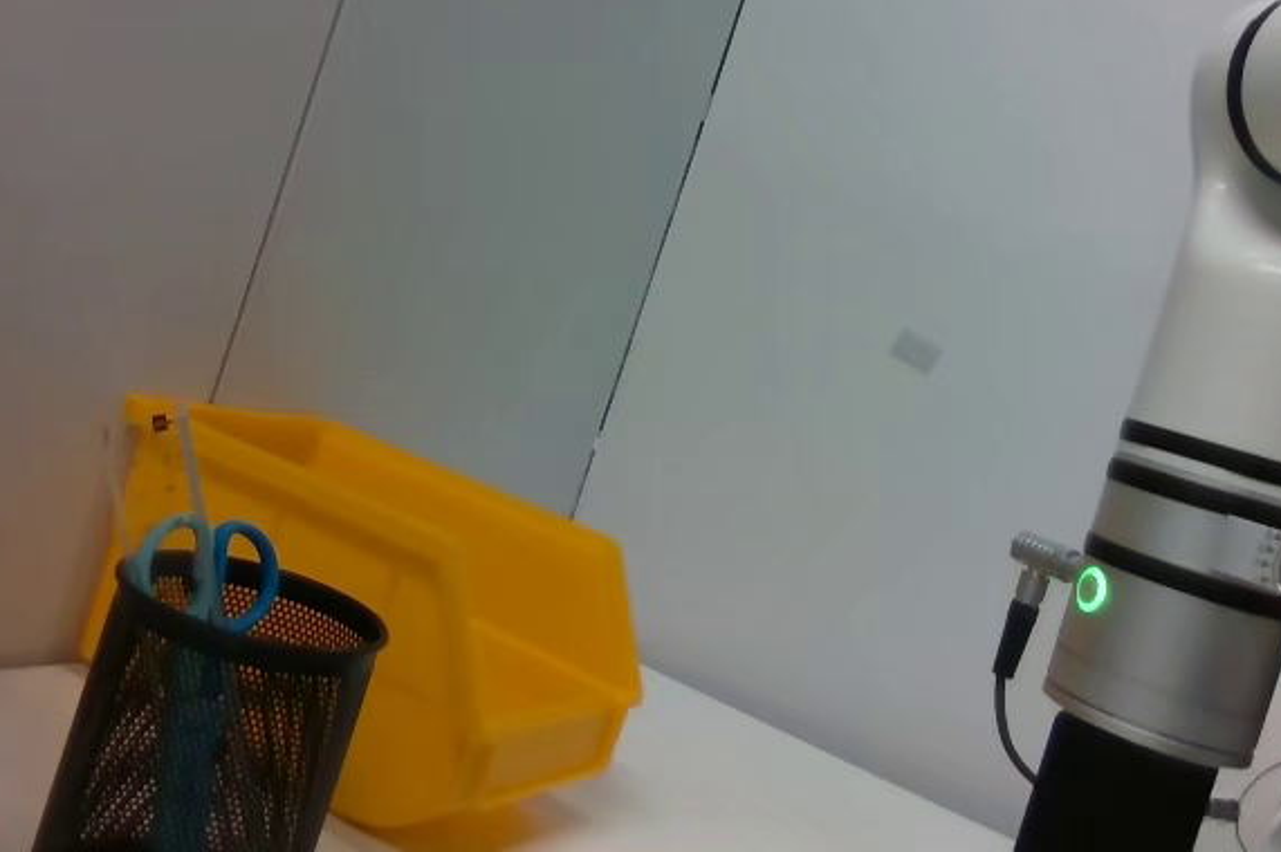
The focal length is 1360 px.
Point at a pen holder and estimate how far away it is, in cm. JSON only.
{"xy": [212, 734], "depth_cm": 37.7}
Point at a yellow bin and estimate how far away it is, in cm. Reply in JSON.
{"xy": [505, 689], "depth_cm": 63.0}
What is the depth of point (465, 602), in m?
0.514
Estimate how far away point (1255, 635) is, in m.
0.432
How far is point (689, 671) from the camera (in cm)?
94.9
